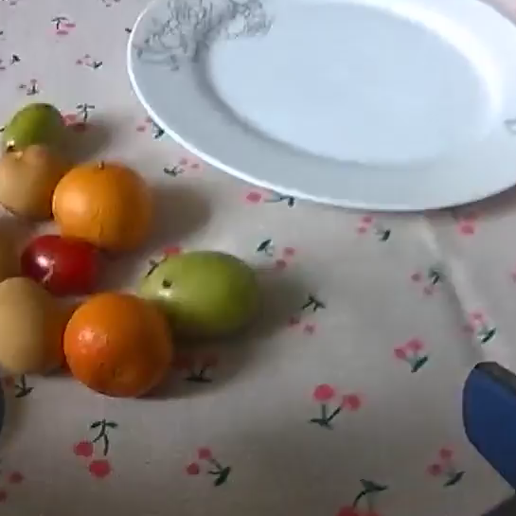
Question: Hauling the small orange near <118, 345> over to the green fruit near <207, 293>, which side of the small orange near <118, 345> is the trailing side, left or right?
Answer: Left

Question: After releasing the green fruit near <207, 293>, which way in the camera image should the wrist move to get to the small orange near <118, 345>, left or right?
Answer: Left

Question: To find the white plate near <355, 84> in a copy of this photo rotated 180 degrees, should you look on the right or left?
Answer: Left

